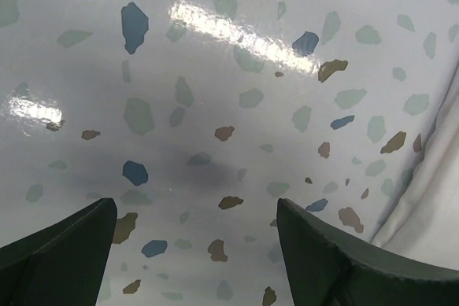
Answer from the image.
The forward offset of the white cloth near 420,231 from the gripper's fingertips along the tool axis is 2 centimetres.
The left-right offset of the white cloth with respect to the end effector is 16 centimetres to the right.
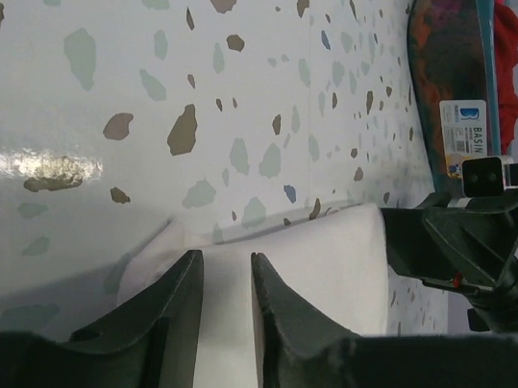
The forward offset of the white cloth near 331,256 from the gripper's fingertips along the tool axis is 5 centimetres.
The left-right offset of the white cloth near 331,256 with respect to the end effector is 6 centimetres to the right.
